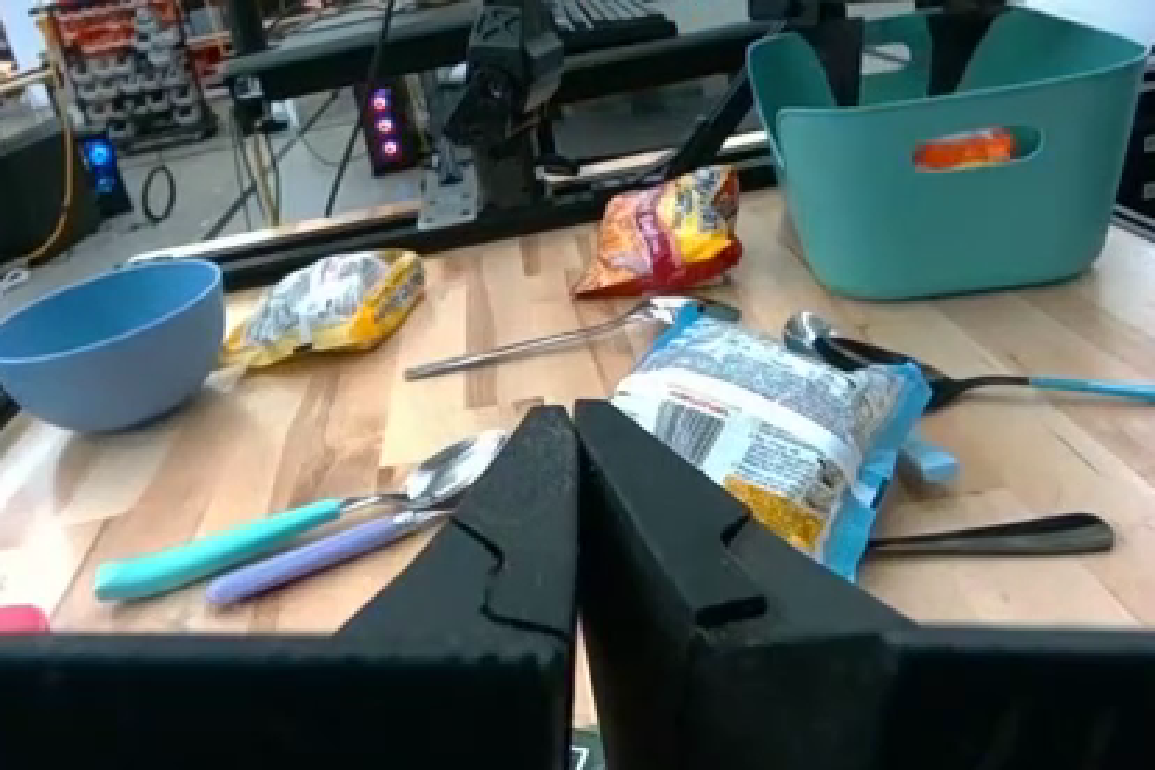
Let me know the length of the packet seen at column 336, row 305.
About 12.2cm, I think.
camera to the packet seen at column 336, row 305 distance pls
I'd say 57.5cm.
